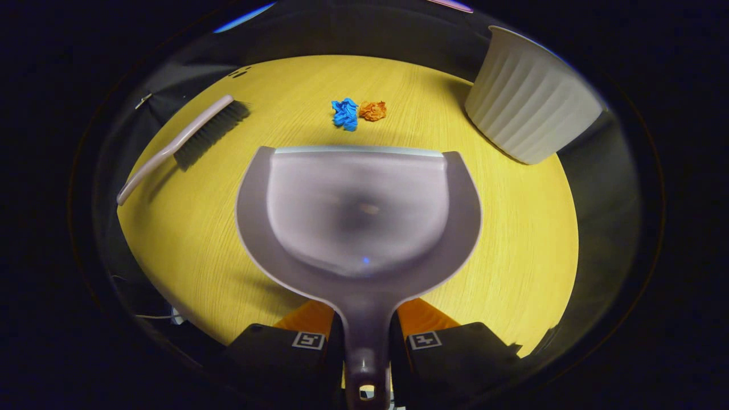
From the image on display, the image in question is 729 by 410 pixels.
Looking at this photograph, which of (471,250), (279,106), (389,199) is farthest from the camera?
(279,106)

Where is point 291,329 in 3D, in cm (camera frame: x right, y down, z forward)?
(-4.1, 7.5, 7.3)

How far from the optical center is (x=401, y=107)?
0.781ft

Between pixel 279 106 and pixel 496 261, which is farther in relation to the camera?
pixel 279 106

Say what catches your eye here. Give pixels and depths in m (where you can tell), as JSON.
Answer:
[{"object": "dustpan handle", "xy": [364, 336]}, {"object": "brush", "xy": [182, 143]}, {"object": "pale dustpan", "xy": [357, 210], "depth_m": 0.167}, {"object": "ribbed bin", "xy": [527, 105]}]

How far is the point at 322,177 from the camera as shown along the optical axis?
0.566 ft

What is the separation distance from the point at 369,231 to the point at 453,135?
19.9 centimetres

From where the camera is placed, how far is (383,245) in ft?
0.516

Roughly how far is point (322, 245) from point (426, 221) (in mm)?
99

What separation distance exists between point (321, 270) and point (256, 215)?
0.081 metres

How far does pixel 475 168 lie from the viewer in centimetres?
20.4

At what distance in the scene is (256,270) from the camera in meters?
0.147

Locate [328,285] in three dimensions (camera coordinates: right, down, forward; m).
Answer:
(-0.029, 0.067, 0.129)

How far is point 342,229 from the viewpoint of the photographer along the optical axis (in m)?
0.161

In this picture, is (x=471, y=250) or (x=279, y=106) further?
(x=279, y=106)

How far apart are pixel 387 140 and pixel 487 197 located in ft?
0.489

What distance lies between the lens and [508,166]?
215 mm

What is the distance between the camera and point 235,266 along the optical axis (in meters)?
0.145
